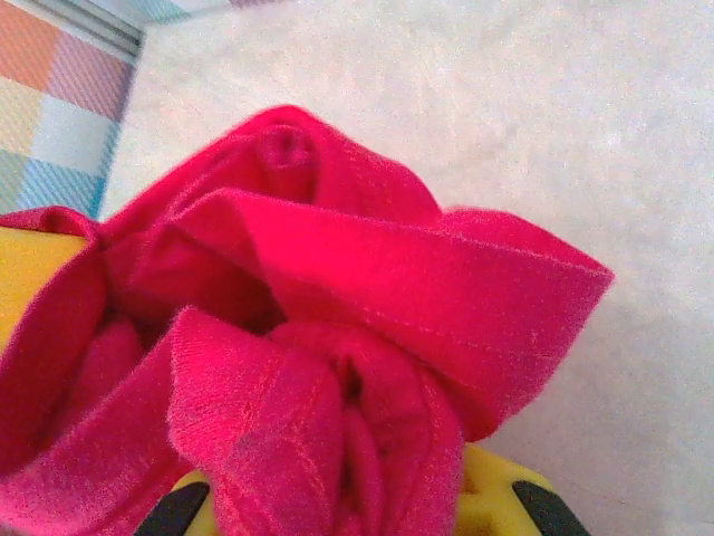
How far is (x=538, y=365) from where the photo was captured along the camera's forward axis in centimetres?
8.0

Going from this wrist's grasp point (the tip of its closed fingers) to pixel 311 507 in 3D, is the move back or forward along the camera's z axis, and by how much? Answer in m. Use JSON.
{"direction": "back", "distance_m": 0.035}

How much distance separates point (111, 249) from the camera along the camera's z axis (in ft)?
0.399

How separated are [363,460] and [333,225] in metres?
0.041

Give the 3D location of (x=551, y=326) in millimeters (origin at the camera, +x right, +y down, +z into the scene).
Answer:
(36, 10, 78)

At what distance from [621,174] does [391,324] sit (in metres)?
0.211

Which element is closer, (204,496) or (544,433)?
(204,496)

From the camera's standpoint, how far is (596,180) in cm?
23.9

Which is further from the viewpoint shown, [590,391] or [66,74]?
[66,74]

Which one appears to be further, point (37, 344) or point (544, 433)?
point (544, 433)

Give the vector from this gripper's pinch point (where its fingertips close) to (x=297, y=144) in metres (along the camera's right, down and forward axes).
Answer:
(-0.014, -0.064, 0.010)

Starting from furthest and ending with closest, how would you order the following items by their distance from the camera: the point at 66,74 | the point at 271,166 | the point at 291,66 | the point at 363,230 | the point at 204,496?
the point at 66,74, the point at 291,66, the point at 271,166, the point at 363,230, the point at 204,496

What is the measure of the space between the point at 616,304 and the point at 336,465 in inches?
8.30

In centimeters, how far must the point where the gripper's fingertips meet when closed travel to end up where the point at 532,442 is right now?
18.8

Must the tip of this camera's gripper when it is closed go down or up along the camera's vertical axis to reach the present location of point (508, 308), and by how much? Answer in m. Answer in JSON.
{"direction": "up", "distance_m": 0.028}

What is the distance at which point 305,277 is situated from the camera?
0.087 m

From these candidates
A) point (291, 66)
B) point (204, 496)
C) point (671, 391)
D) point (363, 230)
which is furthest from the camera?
point (291, 66)

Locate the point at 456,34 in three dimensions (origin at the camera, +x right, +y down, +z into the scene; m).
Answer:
(0.073, -0.163, 0.301)

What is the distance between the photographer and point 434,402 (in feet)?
0.254

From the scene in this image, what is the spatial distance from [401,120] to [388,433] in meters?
0.282

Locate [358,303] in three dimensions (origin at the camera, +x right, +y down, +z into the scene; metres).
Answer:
(0.001, 0.006, 0.084)

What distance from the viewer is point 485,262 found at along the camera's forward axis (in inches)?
2.94

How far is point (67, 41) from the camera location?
583mm

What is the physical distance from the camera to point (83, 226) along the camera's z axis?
4.86 inches

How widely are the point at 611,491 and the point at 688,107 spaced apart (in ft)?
0.643

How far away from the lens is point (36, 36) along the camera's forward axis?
1.829 feet

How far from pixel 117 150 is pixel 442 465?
2.112ft
